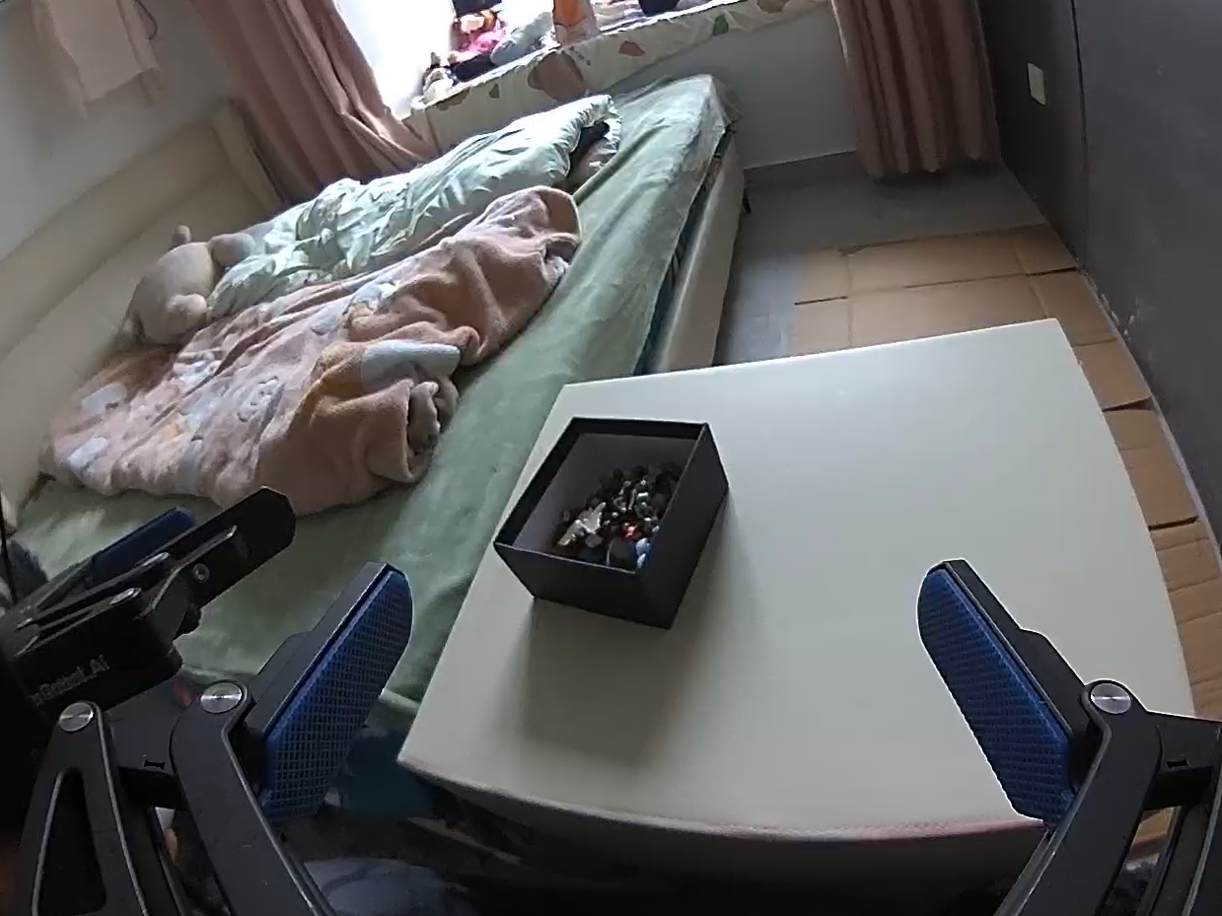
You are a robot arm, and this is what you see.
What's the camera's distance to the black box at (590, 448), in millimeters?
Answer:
Looks like 433 millimeters.
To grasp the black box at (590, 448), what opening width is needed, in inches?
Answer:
About 4.7 inches, judging by the image.
